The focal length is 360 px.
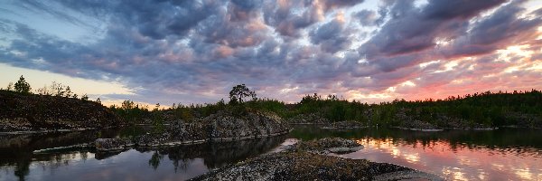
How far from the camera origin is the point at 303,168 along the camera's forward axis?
39.9 meters

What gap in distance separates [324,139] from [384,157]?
17413 millimetres

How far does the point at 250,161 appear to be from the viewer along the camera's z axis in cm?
4444

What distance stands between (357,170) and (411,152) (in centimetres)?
3326

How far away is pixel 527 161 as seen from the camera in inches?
2269

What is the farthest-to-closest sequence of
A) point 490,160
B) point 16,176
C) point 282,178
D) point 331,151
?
point 331,151 → point 490,160 → point 16,176 → point 282,178

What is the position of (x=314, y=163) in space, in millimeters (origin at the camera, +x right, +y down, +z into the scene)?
(5131, 8516, 41969)

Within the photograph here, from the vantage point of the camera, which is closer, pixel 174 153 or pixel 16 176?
pixel 16 176

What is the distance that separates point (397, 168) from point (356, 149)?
29.6 meters

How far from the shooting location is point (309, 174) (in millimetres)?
38812

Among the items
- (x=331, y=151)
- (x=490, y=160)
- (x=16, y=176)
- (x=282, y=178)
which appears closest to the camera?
(x=282, y=178)

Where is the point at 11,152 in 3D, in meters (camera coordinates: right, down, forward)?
(-49.69, 11.84, 68.56)

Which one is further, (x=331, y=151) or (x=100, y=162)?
(x=331, y=151)

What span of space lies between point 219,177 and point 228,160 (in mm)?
23341

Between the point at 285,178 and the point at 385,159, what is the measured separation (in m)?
28.7

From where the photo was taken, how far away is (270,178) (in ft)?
124

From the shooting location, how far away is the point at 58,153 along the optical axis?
6825 cm

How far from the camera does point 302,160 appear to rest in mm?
43406

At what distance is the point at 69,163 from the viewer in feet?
189

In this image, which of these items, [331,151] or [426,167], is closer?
[426,167]

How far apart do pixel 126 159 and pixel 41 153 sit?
61.5 ft

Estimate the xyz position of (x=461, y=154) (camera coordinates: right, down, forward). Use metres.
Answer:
(35.71, 11.96, 67.31)

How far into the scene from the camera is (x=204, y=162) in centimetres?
6094
